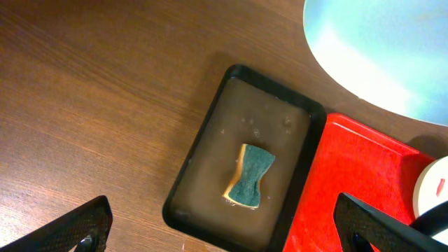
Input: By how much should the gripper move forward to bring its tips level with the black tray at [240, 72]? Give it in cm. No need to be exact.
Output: Estimated 33 centimetres.
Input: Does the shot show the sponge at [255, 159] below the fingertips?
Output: Nope.
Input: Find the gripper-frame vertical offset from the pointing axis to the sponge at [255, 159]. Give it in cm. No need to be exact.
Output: You'd move 14 centimetres down.
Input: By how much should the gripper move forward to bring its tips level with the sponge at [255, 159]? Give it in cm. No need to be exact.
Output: Estimated 24 centimetres.
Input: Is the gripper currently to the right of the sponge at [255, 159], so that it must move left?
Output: Nope
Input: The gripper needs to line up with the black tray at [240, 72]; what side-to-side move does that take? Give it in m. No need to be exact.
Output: 0.03 metres right.
